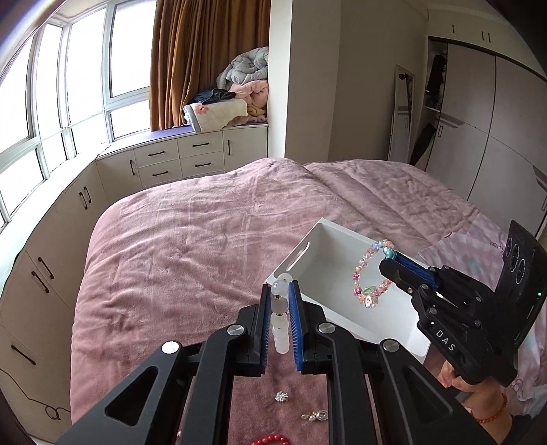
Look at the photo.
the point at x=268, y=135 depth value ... 158.4 cm.
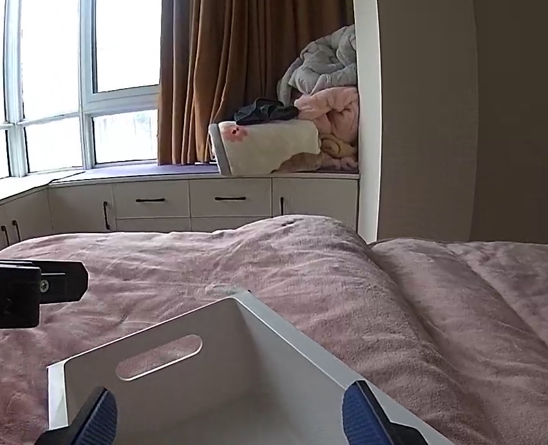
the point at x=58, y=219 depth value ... 169.7 cm.
